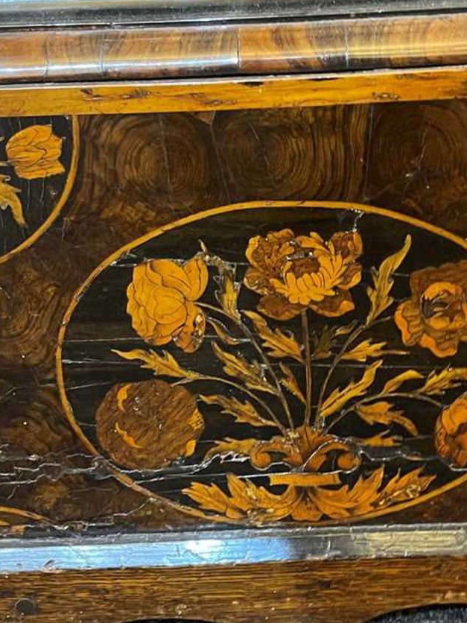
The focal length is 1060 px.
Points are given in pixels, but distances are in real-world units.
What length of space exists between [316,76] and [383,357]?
0.63ft

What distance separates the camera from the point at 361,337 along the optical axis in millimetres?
696

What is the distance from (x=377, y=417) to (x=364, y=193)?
0.52 feet

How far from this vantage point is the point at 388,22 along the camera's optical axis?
640 millimetres

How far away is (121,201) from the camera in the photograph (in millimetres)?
672

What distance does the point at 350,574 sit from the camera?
29.4 inches

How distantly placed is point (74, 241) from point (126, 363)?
90 mm

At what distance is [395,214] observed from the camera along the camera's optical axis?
664mm

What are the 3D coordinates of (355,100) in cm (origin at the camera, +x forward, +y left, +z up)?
(64, -7, 13)

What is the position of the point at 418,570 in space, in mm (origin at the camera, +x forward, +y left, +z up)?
(743, -129, -180)

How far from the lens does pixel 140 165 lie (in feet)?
2.17

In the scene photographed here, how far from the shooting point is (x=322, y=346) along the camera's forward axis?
2.30ft

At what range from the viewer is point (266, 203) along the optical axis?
666 mm

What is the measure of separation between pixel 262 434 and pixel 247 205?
162mm

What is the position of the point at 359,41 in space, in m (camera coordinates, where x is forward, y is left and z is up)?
(0.63, -0.08, 0.16)

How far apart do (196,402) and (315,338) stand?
93 millimetres

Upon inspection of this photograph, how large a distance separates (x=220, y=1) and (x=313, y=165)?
13cm

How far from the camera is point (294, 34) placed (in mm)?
644
